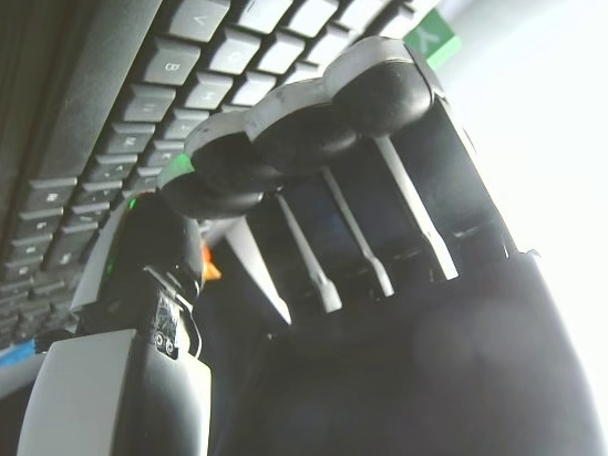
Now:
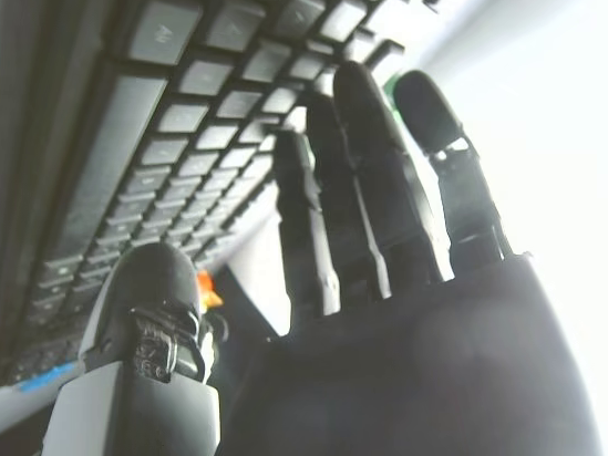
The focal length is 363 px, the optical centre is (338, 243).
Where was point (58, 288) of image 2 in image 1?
[44, 224]
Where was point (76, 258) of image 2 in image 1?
[70, 181]
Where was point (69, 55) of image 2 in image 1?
out of view
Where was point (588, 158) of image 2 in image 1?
out of view
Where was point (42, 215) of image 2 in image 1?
[30, 100]
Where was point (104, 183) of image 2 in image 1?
[117, 55]
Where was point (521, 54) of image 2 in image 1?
[567, 5]
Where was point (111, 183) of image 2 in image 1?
[126, 57]
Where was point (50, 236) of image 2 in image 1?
[38, 137]
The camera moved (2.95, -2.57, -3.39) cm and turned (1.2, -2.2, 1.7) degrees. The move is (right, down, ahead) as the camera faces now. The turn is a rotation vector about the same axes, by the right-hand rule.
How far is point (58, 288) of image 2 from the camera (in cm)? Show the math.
Match in image 1: (44, 224)
Lens distortion: small
Corrected for the turn = (44, 224) rotated by (-1.2, 2.2, -1.7) degrees = (66, 240)
Parallax in y = 240 − 288 = -48 px
Pixels from centre = 240 − 243 = -3 px
Depth = (focal length × move down − pixels from centre × move ahead) ÷ parallax = (363 × (-2.57) − (-3) × (-3.39)) ÷ (-48) = (-932.91 − 10.17) ÷ (-48) = -943.08 ÷ (-48) = 19.6 cm
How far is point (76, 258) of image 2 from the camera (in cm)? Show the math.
Match in image 1: (70, 181)
Lens distortion: small
Corrected for the turn = (70, 181) rotated by (-1.2, 2.2, -1.7) degrees = (90, 198)
Parallax in y = 198 − 258 = -60 px
Pixels from centre = 198 − 243 = -45 px
Depth = (focal length × move down − pixels from centre × move ahead) ÷ parallax = (363 × (-2.57) − (-45) × (-3.39)) ÷ (-60) = (-932.91 − 152.55) ÷ (-60) = -1085.46 ÷ (-60) = 18.1 cm
